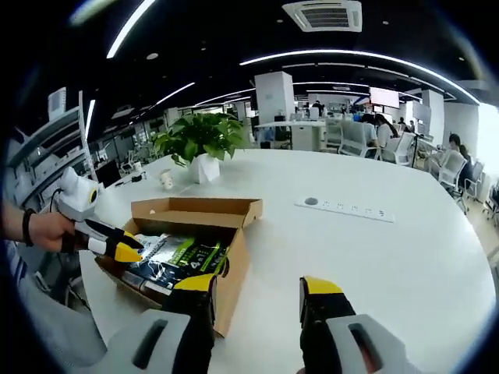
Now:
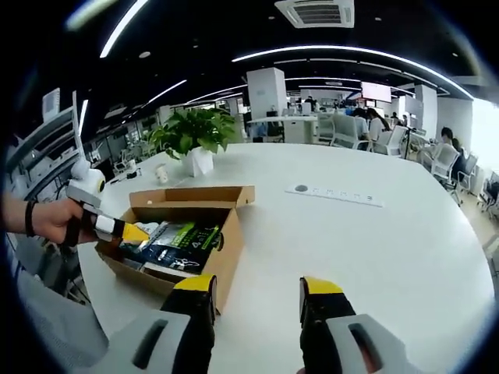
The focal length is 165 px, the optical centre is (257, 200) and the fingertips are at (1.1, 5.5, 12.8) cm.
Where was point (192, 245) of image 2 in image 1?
[191, 265]
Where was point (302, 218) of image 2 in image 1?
[312, 235]
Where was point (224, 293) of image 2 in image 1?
[228, 315]
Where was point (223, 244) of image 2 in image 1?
[228, 269]
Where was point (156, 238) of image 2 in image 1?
[154, 253]
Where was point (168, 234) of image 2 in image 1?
[166, 250]
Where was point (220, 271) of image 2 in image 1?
[224, 296]
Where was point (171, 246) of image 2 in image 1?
[170, 264]
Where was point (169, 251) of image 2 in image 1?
[167, 270]
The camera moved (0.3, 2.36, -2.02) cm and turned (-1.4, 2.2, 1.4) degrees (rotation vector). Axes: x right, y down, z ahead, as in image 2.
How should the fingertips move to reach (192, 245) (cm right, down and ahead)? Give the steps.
Same point in image 1: (191, 265)
Lens distortion: too large to triangulate
Depth by eye ≈ 24.1 cm
Right of the camera ≈ -10.3 cm
Down from the camera ≈ 7.1 cm
From the fingertips = (right, down, depth) - fingertips = (-10.3, 7.1, 24.1) - (1.1, 5.5, 12.8) = (-11.4, 1.6, 11.3) cm
Between the fingers? no
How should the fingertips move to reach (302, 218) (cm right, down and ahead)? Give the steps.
Same point in image 1: (312, 235)
Lens distortion: too large to triangulate
Depth by eye ≈ 36.7 cm
Right of the camera ≈ 10.4 cm
Down from the camera ≈ 4.0 cm
From the fingertips = (right, down, depth) - fingertips = (10.4, 4.0, 36.7) - (1.1, 5.5, 12.8) = (9.3, -1.5, 23.9) cm
Between the fingers? no
